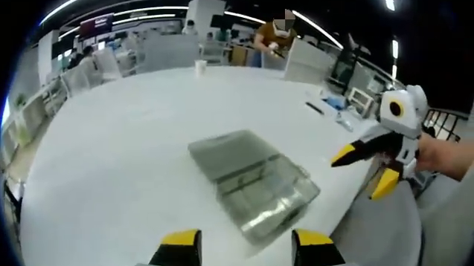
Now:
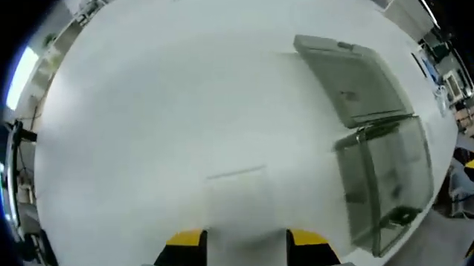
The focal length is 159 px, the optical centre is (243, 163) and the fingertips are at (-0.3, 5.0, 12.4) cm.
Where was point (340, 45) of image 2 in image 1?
[218, 140]
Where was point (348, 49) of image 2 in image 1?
[225, 139]
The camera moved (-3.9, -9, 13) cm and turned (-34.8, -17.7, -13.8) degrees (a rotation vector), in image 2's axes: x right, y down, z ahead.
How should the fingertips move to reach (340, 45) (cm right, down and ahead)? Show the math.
In image 1: (218, 140)
Lens distortion: too large to triangulate
Depth ~ 13.1 cm
Right of the camera ~ 12.4 cm
Down from the camera ~ -15.1 cm
From the fingertips = (right, down, depth) - fingertips = (12.4, -15.1, 13.1) - (-0.3, 5.0, 12.4) = (12.7, -20.1, 0.7) cm
Between the fingers? no
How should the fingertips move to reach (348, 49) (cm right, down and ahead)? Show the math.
In image 1: (225, 139)
Lens distortion: too large to triangulate
Depth ~ 13.4 cm
Right of the camera ~ 14.1 cm
Down from the camera ~ -15.3 cm
From the fingertips = (right, down, depth) - fingertips = (14.1, -15.3, 13.4) - (-0.3, 5.0, 12.4) = (14.4, -20.3, 1.0) cm
Between the fingers? no
